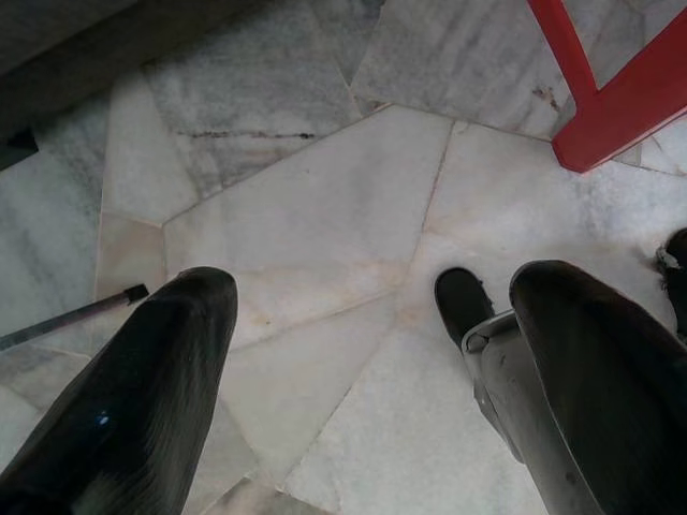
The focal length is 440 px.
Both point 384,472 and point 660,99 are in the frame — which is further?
point 384,472

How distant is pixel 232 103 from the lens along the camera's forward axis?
2.219 feet

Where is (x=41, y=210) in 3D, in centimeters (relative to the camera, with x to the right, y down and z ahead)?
(-52.1, -7.7, 74.4)

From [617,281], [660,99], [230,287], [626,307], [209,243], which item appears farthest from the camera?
[209,243]

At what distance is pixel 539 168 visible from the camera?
2.014 feet

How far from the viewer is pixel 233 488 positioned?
27.76 inches

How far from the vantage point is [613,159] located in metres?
0.598

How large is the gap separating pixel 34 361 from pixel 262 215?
0.492 meters

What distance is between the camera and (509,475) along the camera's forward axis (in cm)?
63.1

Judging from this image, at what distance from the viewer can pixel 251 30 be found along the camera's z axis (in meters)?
0.665

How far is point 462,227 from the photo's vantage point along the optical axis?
2.073 ft

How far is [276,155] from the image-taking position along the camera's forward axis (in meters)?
0.669

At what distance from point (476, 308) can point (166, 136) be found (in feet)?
1.778

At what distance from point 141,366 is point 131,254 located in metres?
0.734

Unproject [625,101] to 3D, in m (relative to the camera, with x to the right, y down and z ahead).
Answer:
(0.279, -0.154, 0.433)

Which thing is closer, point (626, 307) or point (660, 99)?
point (626, 307)

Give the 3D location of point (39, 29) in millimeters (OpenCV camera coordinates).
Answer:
(-287, -212, 407)

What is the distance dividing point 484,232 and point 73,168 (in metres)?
0.673

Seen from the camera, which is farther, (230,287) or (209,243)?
(209,243)

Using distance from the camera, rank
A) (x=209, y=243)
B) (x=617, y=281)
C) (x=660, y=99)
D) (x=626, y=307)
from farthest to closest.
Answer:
(x=209, y=243), (x=617, y=281), (x=660, y=99), (x=626, y=307)

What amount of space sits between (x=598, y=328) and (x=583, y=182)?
0.619 m

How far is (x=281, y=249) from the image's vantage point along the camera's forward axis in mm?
675

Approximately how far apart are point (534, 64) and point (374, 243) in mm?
336
